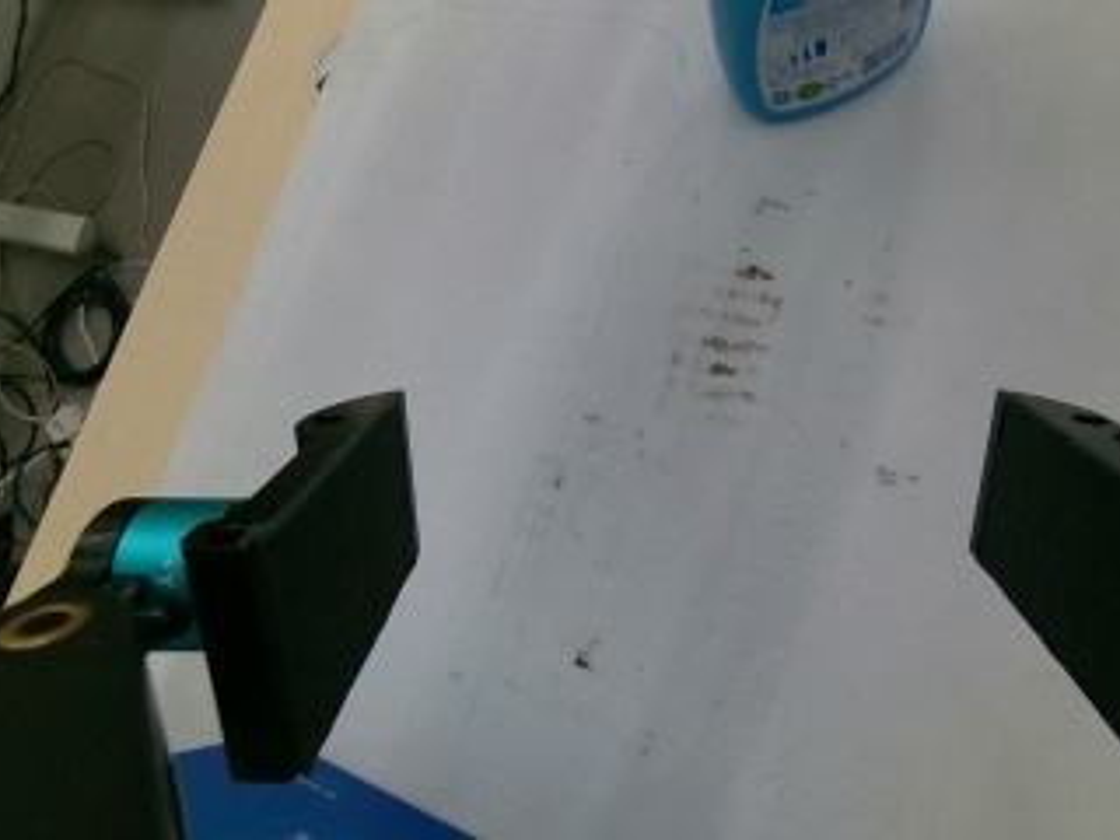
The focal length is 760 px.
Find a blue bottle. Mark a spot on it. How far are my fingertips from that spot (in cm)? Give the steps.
Where the fingertips would meet: pixel (695, 470), depth ≈ 11.4 cm
Blue bottle: pixel (806, 50), depth ≈ 30.3 cm
Ahead = object depth − fingertip depth = 30.3 − 11.4 = 18.9 cm
Right of the fingertips ≈ 6.1 cm
Down from the fingertips ≈ -15.5 cm
Distance = √(ahead² + right² + down²) = √(18.9² + 6.1² + (-15.5)²) = 25.2 cm
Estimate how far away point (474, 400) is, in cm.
35.5
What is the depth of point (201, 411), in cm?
39.6
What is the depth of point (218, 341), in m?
0.423
